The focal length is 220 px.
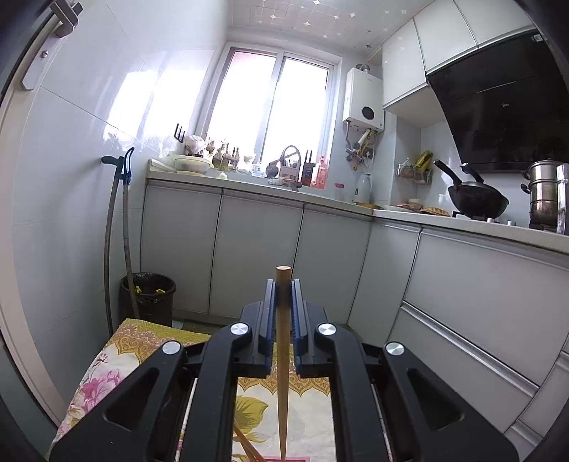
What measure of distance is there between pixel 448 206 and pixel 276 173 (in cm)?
123.8

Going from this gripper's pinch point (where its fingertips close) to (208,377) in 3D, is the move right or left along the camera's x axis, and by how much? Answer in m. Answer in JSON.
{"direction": "left", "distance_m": 0.023}

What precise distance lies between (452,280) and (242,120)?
5.696ft

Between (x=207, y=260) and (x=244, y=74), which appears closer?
(x=207, y=260)

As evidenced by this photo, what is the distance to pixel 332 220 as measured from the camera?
109.3 cm

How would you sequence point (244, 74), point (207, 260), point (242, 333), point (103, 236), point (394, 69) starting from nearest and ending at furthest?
point (242, 333) < point (103, 236) < point (207, 260) < point (394, 69) < point (244, 74)

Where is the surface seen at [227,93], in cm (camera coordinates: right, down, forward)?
(-48.3, -117.8, 154.1)

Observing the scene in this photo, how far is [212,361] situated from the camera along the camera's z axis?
0.197ft

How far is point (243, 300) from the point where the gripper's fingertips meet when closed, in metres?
1.01

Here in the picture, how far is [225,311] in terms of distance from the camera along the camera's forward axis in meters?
1.06

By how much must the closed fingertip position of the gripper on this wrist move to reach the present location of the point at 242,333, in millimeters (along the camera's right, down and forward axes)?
(-16, 4, -53)

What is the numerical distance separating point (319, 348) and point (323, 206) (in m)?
1.03

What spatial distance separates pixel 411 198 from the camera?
4.620ft

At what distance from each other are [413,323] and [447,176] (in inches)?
40.64

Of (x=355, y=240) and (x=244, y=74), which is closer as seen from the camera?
(x=355, y=240)

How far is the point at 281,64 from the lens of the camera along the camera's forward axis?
155.1cm

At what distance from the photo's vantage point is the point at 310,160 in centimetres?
162.6

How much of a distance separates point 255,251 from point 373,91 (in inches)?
60.99

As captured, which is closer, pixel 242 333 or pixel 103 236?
pixel 242 333

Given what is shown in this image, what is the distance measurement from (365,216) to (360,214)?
34 millimetres

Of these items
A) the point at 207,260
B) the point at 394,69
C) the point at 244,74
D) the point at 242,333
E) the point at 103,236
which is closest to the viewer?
the point at 242,333

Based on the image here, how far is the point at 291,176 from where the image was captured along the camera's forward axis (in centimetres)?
153.4

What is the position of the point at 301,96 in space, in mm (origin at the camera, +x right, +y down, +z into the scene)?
(142, -1178, 1636)

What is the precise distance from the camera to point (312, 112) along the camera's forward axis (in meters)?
1.66

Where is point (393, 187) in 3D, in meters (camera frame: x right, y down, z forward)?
(0.762, -0.314, 1.383)

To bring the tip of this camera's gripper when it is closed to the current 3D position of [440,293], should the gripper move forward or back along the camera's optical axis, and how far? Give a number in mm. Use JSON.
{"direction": "forward", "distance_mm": 479}

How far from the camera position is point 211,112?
153.2cm
